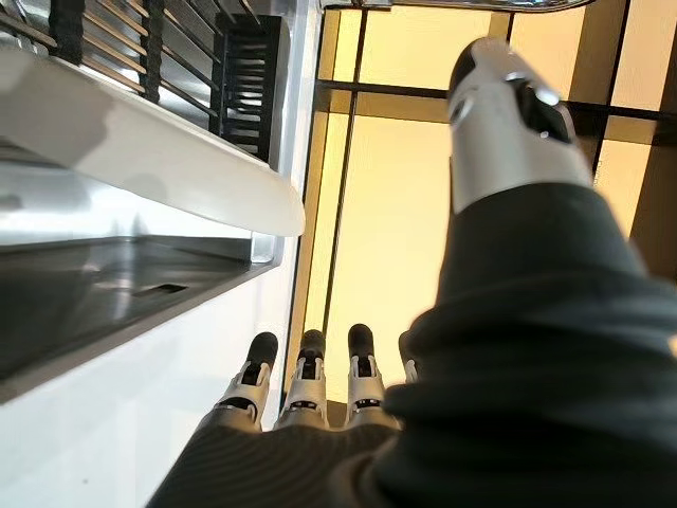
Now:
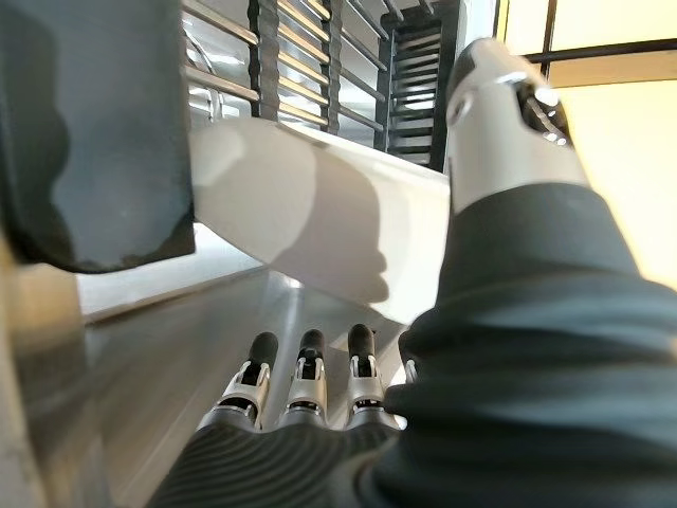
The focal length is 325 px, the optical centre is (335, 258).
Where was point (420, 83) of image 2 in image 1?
[252, 82]
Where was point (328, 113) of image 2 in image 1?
[146, 82]
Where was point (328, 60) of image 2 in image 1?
[147, 34]
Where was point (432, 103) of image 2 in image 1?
[260, 101]
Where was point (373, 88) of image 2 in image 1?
[208, 77]
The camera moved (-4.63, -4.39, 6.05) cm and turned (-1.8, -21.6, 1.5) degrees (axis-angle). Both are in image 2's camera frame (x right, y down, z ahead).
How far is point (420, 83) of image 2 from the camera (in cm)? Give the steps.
Match in image 1: (252, 82)
Lens distortion: small
Without the rotation = (252, 82) rotated by (1.8, 21.6, -1.5) degrees = (371, 74)
Disparity in x = 371 - 420 = -49 px
Pixels from centre = 371 - 335 = 36 px
Depth = (focal length × move right - pixels from centre × move ahead) / disparity = (325 × (-4.63) - 36 × 6.05) / (-49) = (-1504.75 - 217.8) / (-49) = -1722.55 / (-49) = 35.2 cm
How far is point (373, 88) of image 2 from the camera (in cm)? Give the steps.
Match in image 1: (208, 77)
Lens distortion: small
Without the rotation = (208, 77) rotated by (1.8, 21.6, -1.5) degrees = (331, 79)
Disparity in x = 331 - 373 = -42 px
Pixels from centre = 331 - 335 = -4 px
Depth = (focal length × move right - pixels from centre × move ahead) / disparity = (325 × (-4.63) - (-4) × 6.05) / (-42) = (-1504.75 - (-24.2)) / (-42) = -1480.55 / (-42) = 35.3 cm
